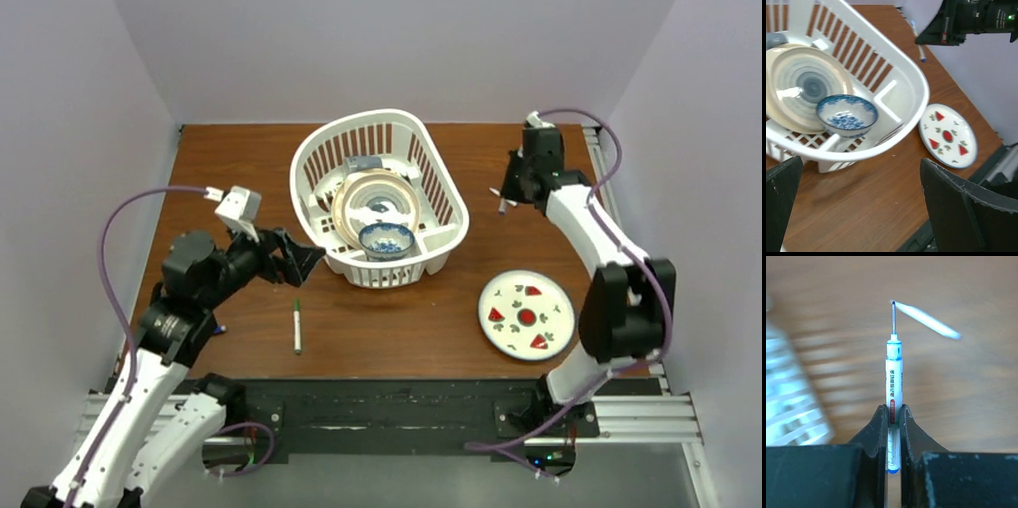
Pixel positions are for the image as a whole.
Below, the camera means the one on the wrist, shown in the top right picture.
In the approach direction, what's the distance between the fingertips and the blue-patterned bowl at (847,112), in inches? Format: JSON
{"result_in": 9.5}

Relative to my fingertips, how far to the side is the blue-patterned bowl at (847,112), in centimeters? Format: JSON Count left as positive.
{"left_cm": 4.2}

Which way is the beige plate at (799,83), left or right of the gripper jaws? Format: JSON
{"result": "left"}

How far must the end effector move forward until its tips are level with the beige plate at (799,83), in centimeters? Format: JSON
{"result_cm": 27.4}

